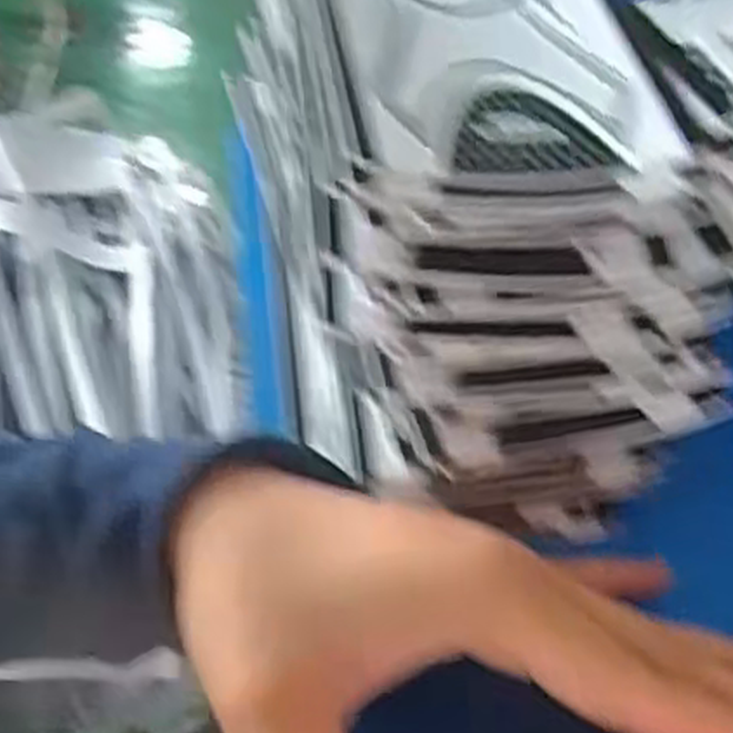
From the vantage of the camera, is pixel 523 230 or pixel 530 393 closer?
pixel 523 230

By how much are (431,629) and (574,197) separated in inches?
4.44

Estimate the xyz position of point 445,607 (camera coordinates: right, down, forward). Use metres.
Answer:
(0.018, 0.055, 0.225)

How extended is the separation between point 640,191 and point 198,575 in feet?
0.472

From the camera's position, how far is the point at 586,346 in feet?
0.937

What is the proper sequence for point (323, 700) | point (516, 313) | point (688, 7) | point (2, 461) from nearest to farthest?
point (323, 700) → point (516, 313) → point (2, 461) → point (688, 7)

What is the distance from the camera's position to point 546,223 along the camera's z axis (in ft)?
0.850

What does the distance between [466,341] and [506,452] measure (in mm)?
38

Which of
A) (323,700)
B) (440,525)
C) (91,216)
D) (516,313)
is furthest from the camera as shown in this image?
(91,216)

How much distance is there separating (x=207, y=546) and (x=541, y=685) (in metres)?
0.087

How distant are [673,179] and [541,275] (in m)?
0.040

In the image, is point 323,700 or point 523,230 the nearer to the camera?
point 323,700

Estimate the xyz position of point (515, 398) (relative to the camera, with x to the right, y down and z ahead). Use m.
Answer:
(0.044, 0.010, 0.294)

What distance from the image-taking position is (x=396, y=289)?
26.4cm

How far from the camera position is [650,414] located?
29.6cm

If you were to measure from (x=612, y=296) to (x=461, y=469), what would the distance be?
0.211 feet

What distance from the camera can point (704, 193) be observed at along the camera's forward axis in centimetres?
25.5

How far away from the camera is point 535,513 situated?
308mm

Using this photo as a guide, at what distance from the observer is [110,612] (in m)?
0.303

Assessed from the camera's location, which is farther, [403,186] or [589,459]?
[589,459]

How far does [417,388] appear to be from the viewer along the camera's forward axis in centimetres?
28.7

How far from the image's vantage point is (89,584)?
30.2 cm

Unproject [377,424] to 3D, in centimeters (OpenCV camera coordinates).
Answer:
(0.4, 1.8, 29.5)
